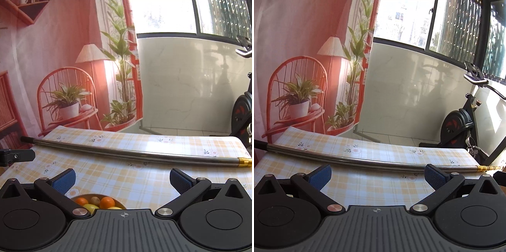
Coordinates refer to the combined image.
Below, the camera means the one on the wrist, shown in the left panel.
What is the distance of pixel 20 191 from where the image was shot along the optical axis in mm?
60

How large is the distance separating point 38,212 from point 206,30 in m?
1.709

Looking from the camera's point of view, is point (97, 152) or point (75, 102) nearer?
point (97, 152)

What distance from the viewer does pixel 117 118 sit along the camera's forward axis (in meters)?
1.202

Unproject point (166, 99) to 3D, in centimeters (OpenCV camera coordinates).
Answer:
(41.1, -26.7, 141.9)

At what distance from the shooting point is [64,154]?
514mm

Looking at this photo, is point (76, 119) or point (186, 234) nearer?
point (186, 234)

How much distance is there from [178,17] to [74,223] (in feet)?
5.452

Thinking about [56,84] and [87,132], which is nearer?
[87,132]

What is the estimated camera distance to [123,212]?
0.182 ft

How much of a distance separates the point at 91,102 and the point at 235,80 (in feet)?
4.542

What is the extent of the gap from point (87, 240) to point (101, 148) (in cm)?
45.2

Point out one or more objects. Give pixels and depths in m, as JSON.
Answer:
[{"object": "printed backdrop", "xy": [52, 77], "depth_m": 0.743}, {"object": "brownish kiwi-like fruit", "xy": [95, 200], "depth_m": 0.297}]

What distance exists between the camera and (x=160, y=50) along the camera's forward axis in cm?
122.1

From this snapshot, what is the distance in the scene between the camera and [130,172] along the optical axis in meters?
0.410

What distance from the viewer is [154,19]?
1.181 m

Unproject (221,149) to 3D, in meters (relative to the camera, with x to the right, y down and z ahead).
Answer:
(0.347, 0.080, 0.442)

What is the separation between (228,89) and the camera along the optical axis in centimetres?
117.4
